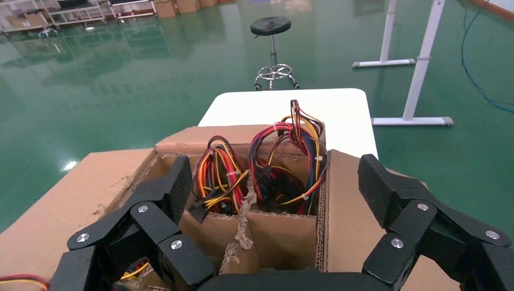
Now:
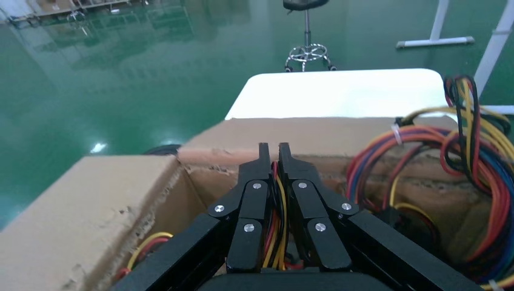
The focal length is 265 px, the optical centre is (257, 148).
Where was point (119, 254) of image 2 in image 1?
[122, 200]
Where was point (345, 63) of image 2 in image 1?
[308, 81]
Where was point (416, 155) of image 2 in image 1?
[282, 141]
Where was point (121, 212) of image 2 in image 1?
[122, 179]
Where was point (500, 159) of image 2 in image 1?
[310, 138]
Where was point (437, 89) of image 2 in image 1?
[361, 104]
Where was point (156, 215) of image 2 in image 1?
[142, 180]
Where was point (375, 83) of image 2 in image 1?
[315, 100]
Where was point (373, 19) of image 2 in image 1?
[333, 42]
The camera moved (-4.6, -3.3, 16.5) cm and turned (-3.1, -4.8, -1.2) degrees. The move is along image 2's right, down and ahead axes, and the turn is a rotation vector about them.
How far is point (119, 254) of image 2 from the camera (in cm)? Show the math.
Match in image 1: (122, 200)
Lens distortion: small
Without the rotation = (122, 200) rotated by (3.1, 4.8, 1.2) degrees = (149, 181)
Disparity in y = 181 − 254 = -73 px
Pixels from centre = 181 − 148 = 33 px
Depth = (focal length × move down − pixels from centre × move ahead) / disparity = (265 × (-3.3) − 33 × 16.5) / (-73) = (-874.5 − 544.5) / (-73) = -1419 / (-73) = 19.4 cm
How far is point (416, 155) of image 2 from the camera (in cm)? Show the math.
Match in image 1: (282, 141)
Lens distortion: small
Without the rotation = (282, 141) rotated by (3.1, 4.8, 1.2) degrees = (305, 127)
Disparity in x = 305 − 416 = -111 px
Pixels from centre = 305 − 257 = 48 px
Depth = (focal length × move right − pixels from centre × move ahead) / disparity = (265 × (-4.6) − 48 × 16.5) / (-111) = (-1219 − 792) / (-111) = -2011 / (-111) = 18.1 cm
